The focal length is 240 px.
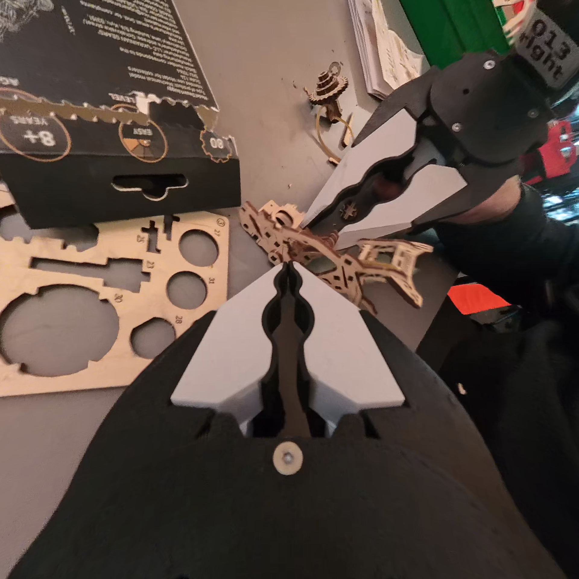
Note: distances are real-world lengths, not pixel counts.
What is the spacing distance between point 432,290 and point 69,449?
321mm

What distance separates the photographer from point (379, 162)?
161mm

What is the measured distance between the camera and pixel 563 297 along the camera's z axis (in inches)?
10.94

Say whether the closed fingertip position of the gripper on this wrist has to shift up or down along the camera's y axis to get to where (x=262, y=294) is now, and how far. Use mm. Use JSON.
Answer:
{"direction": "down", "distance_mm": 17}

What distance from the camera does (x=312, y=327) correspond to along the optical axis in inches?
3.42

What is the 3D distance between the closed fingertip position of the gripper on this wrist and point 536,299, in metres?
0.35

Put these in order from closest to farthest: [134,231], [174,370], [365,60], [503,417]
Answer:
[174,370], [134,231], [503,417], [365,60]

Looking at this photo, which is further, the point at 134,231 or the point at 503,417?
the point at 503,417

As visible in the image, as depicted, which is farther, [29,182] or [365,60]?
[365,60]

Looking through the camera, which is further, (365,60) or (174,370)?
(365,60)

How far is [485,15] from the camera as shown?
1.302ft

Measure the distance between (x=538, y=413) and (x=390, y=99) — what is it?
25.5 centimetres

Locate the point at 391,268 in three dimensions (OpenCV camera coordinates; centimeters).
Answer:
(5.5, -1.1, 13.1)

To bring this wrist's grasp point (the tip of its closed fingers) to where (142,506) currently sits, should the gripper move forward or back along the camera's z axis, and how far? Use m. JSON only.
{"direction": "back", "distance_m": 0.109}

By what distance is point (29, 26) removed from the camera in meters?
0.09

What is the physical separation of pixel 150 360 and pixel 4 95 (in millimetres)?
102

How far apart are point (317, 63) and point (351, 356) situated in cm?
30.0

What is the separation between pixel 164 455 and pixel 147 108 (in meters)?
0.13

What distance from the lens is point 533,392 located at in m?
0.20

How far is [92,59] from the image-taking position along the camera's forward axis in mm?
96

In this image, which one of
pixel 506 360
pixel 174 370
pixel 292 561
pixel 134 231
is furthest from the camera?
pixel 506 360

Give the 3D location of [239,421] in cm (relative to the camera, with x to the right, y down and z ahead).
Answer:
(-1.4, 3.8, 7.0)

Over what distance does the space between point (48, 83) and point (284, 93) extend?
0.17m

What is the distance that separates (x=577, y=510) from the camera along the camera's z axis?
14.2cm

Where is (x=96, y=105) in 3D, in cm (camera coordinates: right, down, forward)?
(-7.4, -7.0, 9.3)

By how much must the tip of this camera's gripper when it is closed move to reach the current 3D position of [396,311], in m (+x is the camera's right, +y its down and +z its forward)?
(0.103, 0.037, 0.082)

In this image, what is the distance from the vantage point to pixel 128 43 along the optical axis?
0.11 metres
